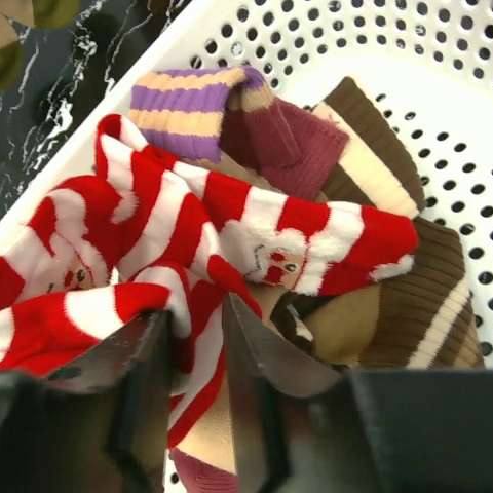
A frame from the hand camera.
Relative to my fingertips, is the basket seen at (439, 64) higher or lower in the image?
higher
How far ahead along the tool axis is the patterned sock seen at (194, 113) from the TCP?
2.8 in
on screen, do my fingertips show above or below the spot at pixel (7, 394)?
above
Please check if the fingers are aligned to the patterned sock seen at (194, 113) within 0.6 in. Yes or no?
no
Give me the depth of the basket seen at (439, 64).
8.1 in
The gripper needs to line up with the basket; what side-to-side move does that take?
5.0 in right
